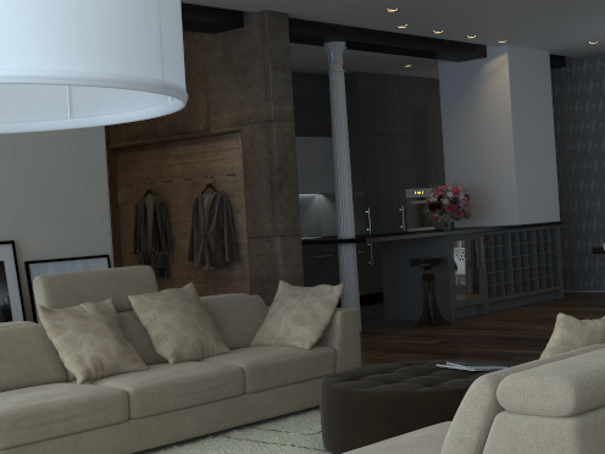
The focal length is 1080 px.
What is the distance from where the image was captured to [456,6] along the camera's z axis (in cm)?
971

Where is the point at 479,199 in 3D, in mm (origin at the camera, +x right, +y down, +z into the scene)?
(2080, -321, 12583)

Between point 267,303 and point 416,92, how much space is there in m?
5.97

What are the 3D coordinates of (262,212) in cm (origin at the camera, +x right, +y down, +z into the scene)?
(-35, -12, 955)

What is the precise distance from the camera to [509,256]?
1218 centimetres

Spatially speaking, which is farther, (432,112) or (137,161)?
(432,112)

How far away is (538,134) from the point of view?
12.6 m

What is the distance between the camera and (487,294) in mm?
11804

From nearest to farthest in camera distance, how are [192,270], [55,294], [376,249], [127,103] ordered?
[127,103]
[55,294]
[192,270]
[376,249]

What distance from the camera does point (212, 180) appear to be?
33.3 feet

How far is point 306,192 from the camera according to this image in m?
13.6

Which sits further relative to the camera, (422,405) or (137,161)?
(137,161)

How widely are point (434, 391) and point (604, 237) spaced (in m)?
9.17

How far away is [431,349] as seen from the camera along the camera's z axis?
907 cm

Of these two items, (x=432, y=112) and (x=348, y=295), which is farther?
(x=432, y=112)

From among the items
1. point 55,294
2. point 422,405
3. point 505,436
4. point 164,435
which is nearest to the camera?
point 505,436

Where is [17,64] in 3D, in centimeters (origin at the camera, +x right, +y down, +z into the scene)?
(-34, -20, 131)

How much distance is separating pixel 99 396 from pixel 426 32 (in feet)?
22.1

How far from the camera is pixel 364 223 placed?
1381 cm

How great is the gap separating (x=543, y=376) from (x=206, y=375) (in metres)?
3.12

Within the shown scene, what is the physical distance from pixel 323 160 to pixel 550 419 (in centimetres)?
1100

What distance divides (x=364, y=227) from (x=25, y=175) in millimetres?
6773

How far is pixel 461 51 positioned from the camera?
12046mm
